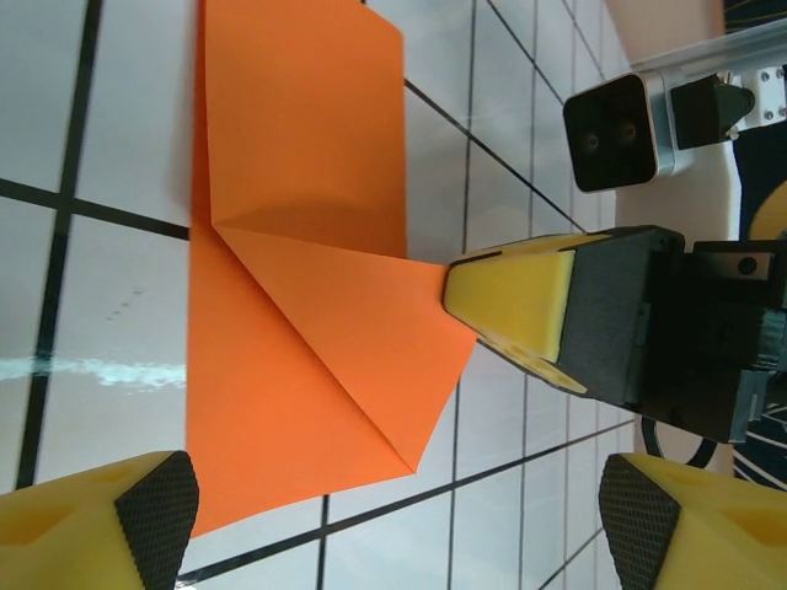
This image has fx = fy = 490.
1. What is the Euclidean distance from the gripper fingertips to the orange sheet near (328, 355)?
Estimated at 7.2 cm.
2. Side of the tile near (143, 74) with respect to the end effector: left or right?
Left!
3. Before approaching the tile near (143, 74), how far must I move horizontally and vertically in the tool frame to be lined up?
It's 7.1 cm to the left and 6.8 cm up.
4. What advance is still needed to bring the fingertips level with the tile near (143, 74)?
Looks like 7.8 cm.
